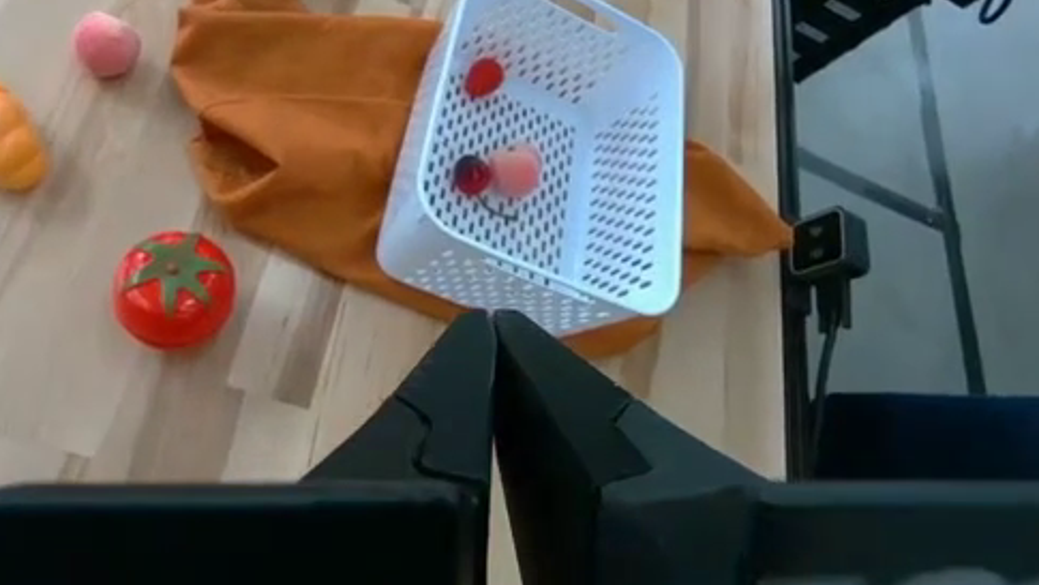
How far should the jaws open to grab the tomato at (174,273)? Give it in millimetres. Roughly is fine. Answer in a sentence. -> The estimated width of the tomato at (174,273) is 51 millimetres.
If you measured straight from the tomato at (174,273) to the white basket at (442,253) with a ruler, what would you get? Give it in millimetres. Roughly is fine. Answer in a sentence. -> Taking depth into account, the tomato at (174,273) and the white basket at (442,253) are 121 millimetres apart.
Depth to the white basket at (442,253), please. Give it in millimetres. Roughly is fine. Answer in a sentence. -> Seen from the camera, the white basket at (442,253) lies at a depth of 328 millimetres.
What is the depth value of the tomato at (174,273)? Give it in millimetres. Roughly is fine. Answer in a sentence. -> The image puts the tomato at (174,273) at a depth of 309 millimetres.
